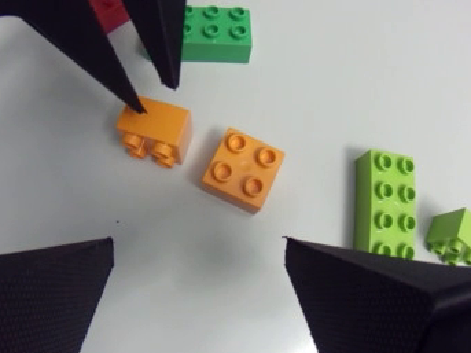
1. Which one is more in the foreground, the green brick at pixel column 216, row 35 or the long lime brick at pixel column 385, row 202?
The long lime brick is nearer the lens.
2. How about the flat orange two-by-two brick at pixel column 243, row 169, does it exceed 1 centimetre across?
yep
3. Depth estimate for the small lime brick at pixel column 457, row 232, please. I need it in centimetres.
Somewhere near 13 centimetres.
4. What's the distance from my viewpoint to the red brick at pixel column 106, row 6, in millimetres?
The camera is 182 millimetres from the red brick at pixel column 106, row 6.
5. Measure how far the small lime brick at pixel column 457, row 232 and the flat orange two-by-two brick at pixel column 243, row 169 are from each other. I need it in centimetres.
About 13 centimetres apart.
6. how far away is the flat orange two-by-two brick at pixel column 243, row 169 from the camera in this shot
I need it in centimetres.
About 15 centimetres.
